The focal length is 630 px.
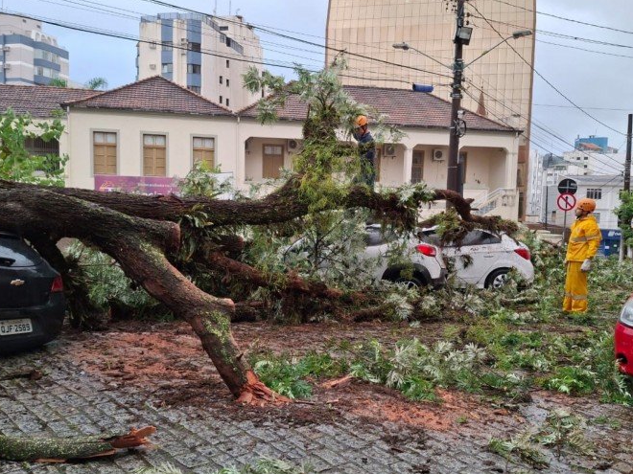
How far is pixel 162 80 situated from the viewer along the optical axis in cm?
3151

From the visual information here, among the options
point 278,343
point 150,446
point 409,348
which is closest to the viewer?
point 150,446

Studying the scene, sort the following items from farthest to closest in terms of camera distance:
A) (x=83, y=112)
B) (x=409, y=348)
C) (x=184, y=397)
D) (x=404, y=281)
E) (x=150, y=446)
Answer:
(x=83, y=112)
(x=404, y=281)
(x=409, y=348)
(x=184, y=397)
(x=150, y=446)

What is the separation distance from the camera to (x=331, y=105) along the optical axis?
31.5 ft

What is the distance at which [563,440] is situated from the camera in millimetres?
4538

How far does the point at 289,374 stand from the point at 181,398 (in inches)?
41.4

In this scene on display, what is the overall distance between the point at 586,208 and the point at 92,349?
8.08 m

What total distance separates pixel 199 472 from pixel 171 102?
92.9ft

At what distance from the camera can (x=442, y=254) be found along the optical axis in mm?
11565

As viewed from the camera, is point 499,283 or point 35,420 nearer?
point 35,420

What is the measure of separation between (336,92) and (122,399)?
5.89m

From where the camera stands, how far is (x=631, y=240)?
21.0m

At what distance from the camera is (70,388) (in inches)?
221

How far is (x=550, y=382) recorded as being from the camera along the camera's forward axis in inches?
239

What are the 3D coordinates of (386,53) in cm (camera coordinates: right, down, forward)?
(555, -1472, 5013)

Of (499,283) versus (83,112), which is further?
(83,112)

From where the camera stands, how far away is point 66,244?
29.7 feet

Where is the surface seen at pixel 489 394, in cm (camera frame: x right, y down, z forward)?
(158, 144, 575)

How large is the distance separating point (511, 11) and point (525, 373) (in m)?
45.0

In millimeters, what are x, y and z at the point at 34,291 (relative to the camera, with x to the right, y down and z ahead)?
(-2962, 573, 6526)

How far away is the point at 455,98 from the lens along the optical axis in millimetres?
17725

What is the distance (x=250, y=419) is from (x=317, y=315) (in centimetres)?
457

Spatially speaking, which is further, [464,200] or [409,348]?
[464,200]
